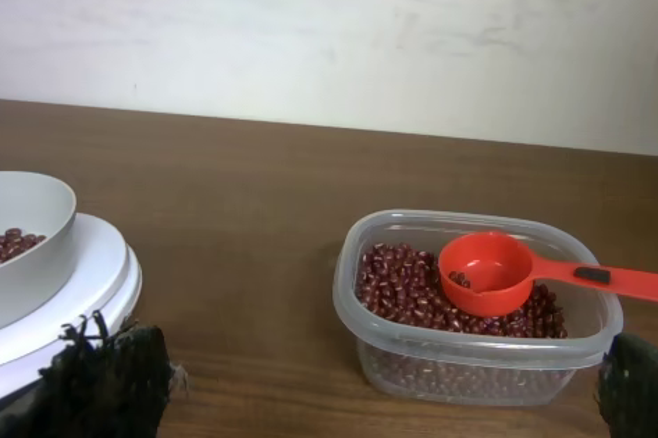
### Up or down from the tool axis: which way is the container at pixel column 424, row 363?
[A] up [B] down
B

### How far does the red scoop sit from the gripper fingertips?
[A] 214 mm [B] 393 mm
A

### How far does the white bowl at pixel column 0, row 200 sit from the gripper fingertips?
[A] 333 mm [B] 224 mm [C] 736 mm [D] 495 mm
A

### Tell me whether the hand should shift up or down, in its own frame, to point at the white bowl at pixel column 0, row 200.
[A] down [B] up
A

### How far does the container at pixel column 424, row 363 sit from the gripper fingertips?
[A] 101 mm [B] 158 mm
B

